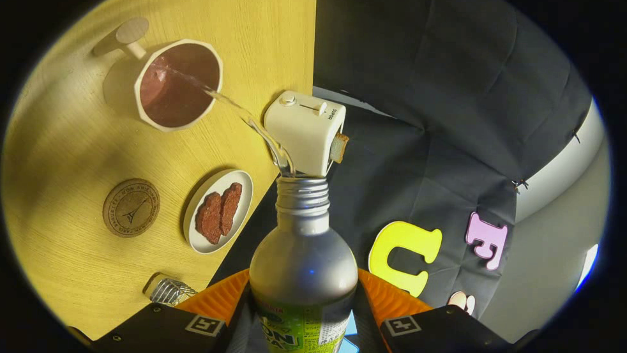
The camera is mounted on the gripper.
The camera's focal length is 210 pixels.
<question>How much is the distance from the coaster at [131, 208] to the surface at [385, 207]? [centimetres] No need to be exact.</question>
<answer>81 centimetres.</answer>
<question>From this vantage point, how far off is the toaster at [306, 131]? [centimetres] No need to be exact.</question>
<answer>40 centimetres.</answer>
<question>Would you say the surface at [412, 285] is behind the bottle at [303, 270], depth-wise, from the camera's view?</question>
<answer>Yes.</answer>
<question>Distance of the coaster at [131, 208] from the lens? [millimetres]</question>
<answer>184 millimetres.</answer>
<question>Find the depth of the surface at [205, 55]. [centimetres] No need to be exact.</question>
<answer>12 centimetres.</answer>
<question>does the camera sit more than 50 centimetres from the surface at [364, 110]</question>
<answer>Yes.</answer>
